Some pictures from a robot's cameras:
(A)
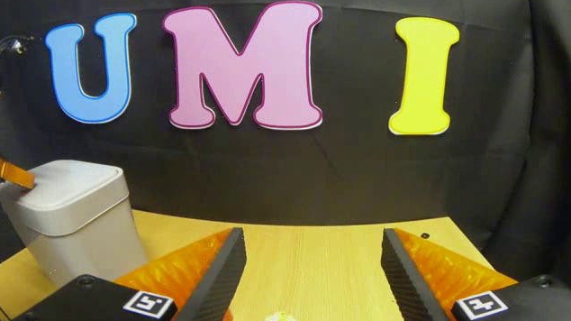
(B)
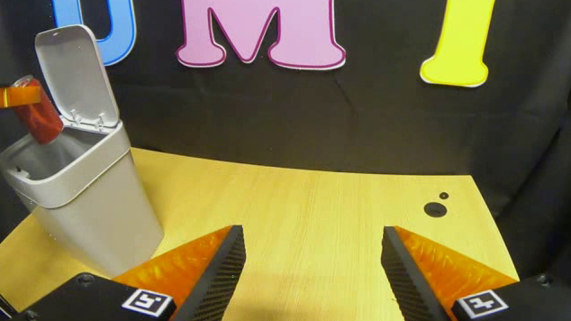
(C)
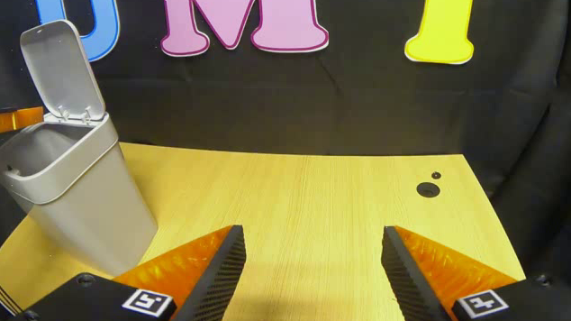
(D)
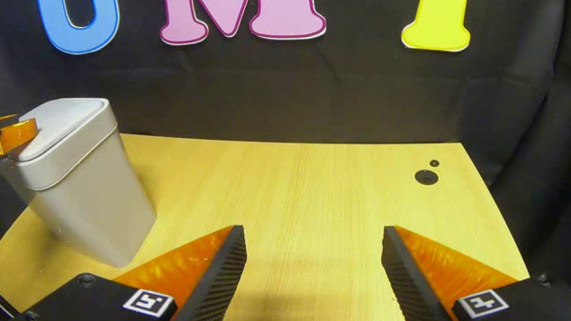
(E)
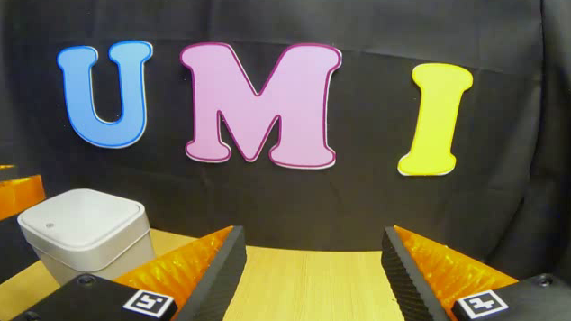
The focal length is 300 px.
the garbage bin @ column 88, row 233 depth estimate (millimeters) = 335
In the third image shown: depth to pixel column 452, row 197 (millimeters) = 459
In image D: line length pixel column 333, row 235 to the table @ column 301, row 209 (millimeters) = 76
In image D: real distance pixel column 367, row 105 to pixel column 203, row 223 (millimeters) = 373
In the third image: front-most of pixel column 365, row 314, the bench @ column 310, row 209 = pixel column 365, row 314
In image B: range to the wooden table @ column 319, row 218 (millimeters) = 498
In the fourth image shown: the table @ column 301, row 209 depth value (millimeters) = 466
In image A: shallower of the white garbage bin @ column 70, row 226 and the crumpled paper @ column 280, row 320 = white garbage bin
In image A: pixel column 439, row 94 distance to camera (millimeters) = 569
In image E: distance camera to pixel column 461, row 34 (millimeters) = 428
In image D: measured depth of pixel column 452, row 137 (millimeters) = 528
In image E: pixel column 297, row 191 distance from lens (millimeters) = 591
